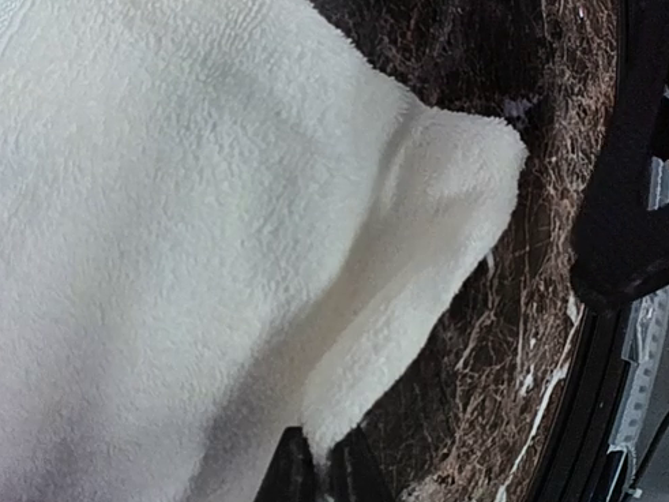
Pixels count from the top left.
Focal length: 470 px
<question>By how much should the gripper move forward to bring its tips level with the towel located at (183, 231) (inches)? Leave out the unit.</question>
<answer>0.8</answer>
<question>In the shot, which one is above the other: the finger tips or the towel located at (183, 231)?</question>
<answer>the towel located at (183, 231)</answer>
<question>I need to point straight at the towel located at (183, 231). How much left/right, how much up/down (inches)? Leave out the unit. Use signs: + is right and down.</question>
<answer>(-1.1, -1.7)</answer>
